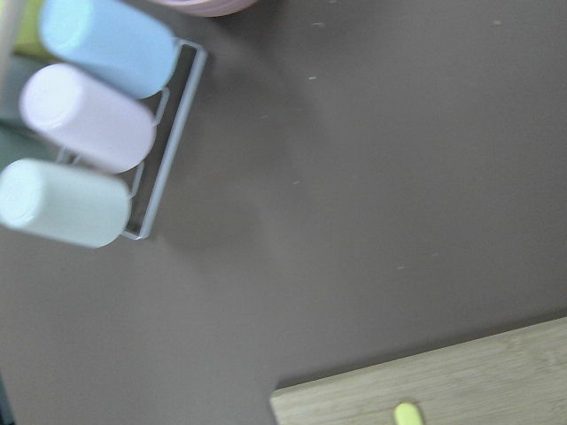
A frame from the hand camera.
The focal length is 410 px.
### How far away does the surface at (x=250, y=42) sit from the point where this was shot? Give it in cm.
It's 42.2 cm away.

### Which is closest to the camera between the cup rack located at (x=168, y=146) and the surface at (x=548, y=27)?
That's the surface at (x=548, y=27).

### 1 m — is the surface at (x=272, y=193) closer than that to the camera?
Yep.

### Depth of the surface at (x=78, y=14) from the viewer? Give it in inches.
That's 11.1 in.

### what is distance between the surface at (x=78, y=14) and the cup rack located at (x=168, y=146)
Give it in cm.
Roughly 17.5 cm in a straight line.

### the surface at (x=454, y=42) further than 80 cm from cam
Nope.

